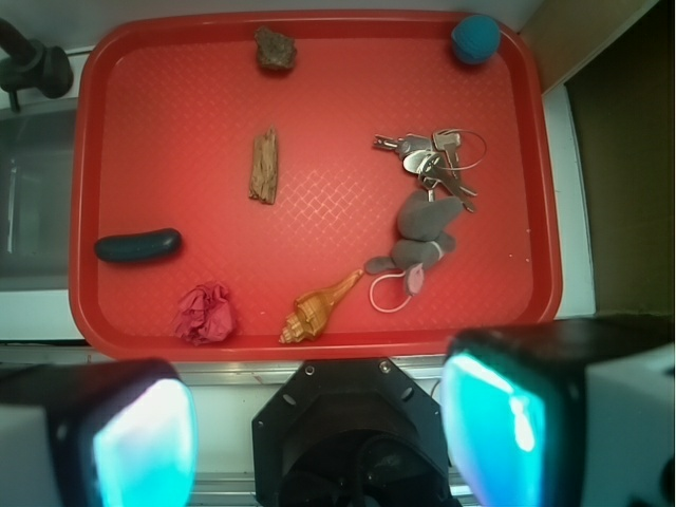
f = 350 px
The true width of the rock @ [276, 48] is 3.3 cm.
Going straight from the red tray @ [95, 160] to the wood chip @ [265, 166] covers 15.3 cm.
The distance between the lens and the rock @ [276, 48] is 29.6 cm.
